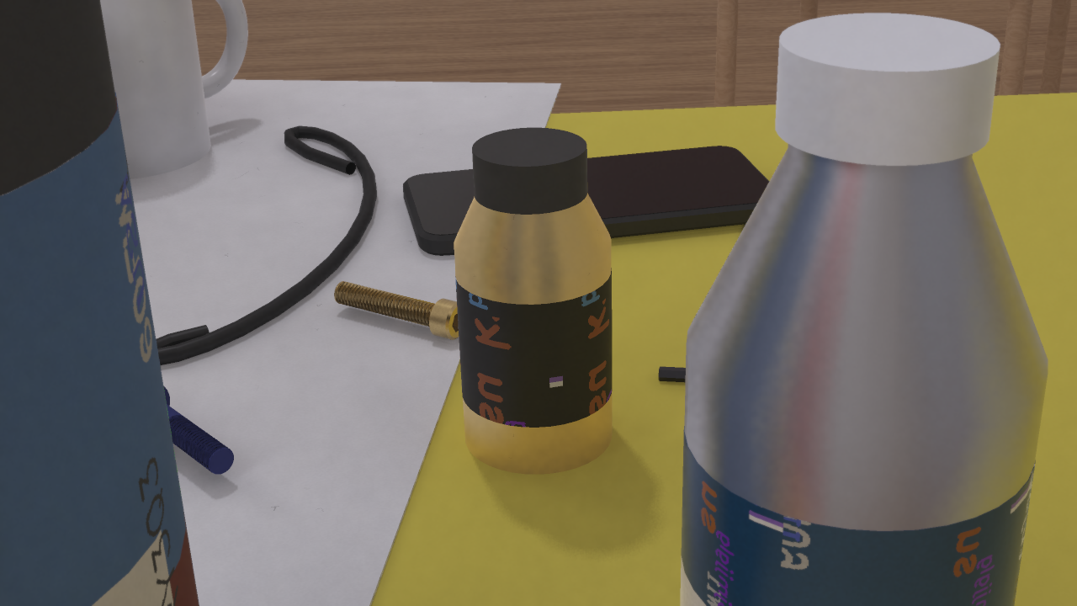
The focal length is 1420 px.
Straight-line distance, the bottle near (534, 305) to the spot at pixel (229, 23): 14 inches.
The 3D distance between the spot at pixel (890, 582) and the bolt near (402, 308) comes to 11 inches.
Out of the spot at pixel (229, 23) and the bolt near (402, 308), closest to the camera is the bolt near (402, 308).
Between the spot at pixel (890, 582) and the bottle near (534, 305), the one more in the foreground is the spot at pixel (890, 582).
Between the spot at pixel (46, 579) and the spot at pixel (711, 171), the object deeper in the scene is the spot at pixel (711, 171).
